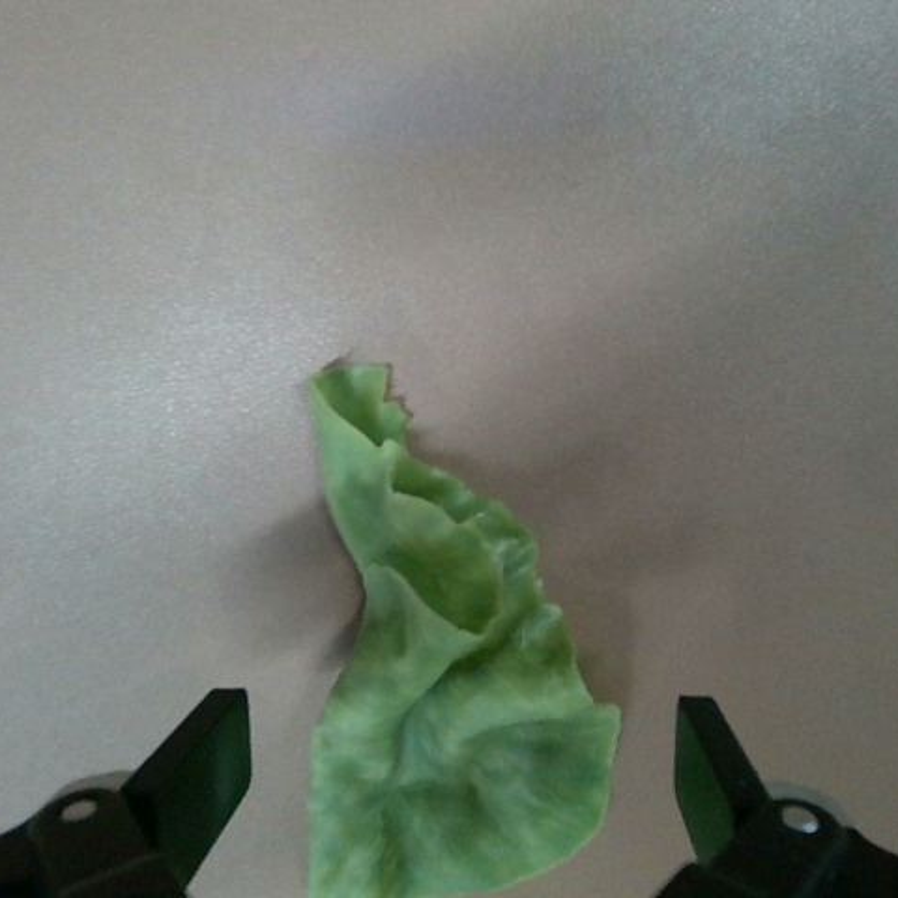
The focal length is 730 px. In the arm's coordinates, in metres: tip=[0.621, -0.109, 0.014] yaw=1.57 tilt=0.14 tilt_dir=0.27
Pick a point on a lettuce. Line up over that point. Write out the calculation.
Lettuce: at (455, 702)
Where the gripper would land: (464, 721)
Gap right in the image ≈ -0.001 m
Gap up in the image ≈ 0.004 m
Image right, in the arm's axes = (cos(yaw), sin(yaw)) = (cos(1.57), sin(1.57)) = (0.001, 1.000)
Image up, in the arm's axes = (-sin(yaw), cos(yaw)) = (-1.000, 0.001)
Move = gap right * image right + gap up * image up = -0.001 * (0.001, 1.000) + 0.004 * (-1.000, 0.001) = (-0.004, -0.001) m
New position = tip + move = (0.621, -0.109) + (-0.004, -0.001) = (0.617, -0.110) m
Distance to move = sqrt((-0.004)^2 + (-0.001)^2) = 0.004 m
Already lined up (within 0.02 m)? 0.004 < 0.02, so yes
